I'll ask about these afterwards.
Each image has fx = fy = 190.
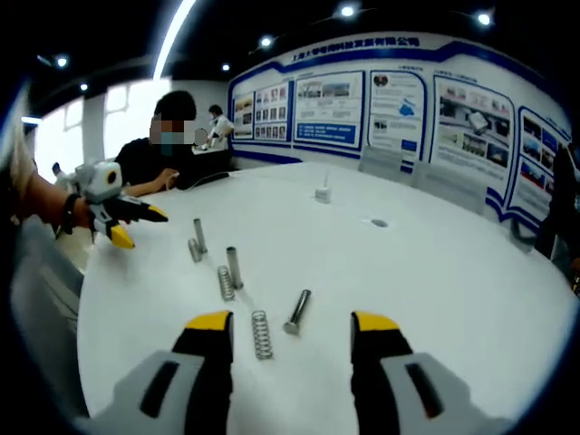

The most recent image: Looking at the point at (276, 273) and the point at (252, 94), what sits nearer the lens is the point at (276, 273).
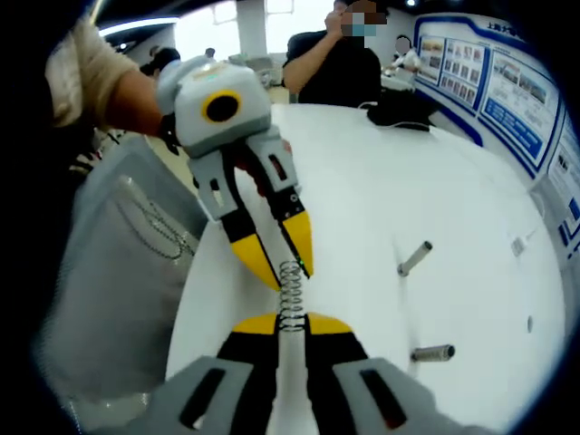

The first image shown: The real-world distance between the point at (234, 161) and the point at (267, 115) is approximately 1.8 meters.
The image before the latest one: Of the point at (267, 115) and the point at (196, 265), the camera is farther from the point at (267, 115).
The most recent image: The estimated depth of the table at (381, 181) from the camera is 0.3 meters.
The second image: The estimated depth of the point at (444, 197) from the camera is 0.3 meters.
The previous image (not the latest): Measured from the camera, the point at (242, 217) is 0.4 meters away.
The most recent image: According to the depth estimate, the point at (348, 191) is 0.3 meters from the camera.
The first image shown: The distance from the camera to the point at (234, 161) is 4.5 meters.
